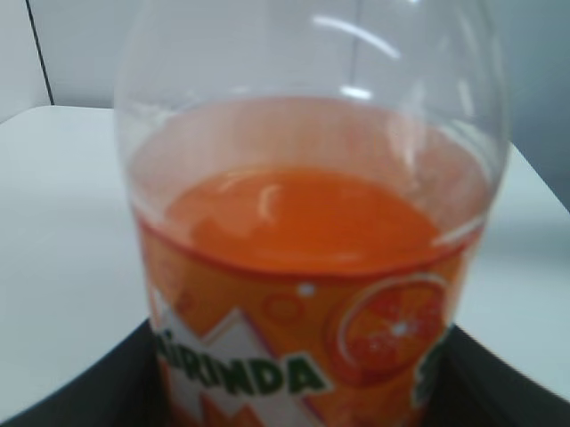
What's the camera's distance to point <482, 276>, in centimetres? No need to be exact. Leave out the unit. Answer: 27
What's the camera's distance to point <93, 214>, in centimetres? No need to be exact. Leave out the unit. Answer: 32
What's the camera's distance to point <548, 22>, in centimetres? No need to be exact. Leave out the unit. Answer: 41
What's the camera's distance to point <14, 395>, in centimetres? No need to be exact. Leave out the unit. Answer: 19
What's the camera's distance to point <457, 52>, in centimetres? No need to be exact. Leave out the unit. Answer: 44
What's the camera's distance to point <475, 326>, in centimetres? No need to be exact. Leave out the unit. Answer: 23
